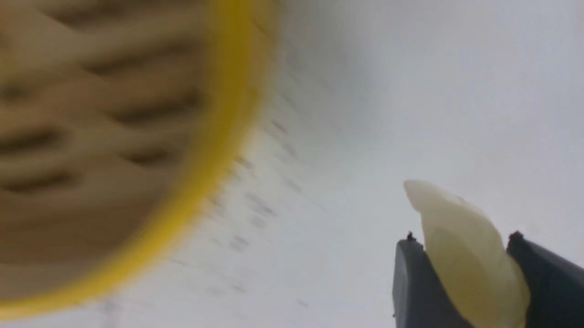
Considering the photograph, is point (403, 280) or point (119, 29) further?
point (119, 29)

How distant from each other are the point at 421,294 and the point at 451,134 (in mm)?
98

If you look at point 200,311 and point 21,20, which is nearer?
point 21,20

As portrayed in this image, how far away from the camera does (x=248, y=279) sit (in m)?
0.183

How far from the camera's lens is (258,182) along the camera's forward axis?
0.568 feet

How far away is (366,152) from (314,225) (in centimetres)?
3.8

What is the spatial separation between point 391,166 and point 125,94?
10.4 centimetres

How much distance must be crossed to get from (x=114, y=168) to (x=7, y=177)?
0.125ft

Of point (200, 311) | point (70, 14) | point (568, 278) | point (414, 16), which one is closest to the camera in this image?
point (568, 278)

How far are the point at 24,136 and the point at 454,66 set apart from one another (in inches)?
6.15

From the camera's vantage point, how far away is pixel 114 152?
14.0 centimetres

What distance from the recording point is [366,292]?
0.184 m

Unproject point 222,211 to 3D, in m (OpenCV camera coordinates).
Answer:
(-0.033, 0.017, 0.176)

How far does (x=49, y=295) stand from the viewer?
0.383 ft

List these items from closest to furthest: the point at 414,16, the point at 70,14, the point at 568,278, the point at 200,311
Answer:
the point at 568,278, the point at 70,14, the point at 414,16, the point at 200,311

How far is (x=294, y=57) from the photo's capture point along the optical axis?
0.161 metres

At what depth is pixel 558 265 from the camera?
0.306 ft

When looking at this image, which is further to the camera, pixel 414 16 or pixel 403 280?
pixel 414 16

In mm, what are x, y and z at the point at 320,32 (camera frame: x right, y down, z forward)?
(8, -53, 158)

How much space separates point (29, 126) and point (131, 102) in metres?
0.036

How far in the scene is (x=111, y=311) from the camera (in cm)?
18.7

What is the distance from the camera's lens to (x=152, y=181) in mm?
140

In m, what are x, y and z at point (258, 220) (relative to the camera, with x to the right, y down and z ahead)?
(-0.018, 0.021, 0.177)
